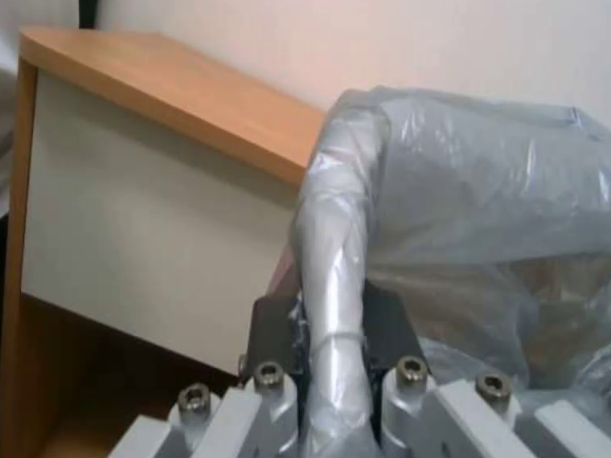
closest to cam between the surface at x=320, y=271 and the surface at x=256, y=169? The surface at x=320, y=271.
Distance from camera: which is greater, the surface at x=325, y=357 or the surface at x=289, y=174? The surface at x=289, y=174.
Of the surface at x=256, y=92 and the surface at x=169, y=23, which lies nearer to the camera? The surface at x=256, y=92.
In this image, is the surface at x=122, y=126 over 66 cm away from the camera? (Y/N) N.
Distance, the surface at x=169, y=23 to the surface at x=289, y=174, in cm? 39.4 cm.
Could you work out the distance between the surface at x=256, y=169 and the surface at x=122, y=126, in cm? 10.6 cm.
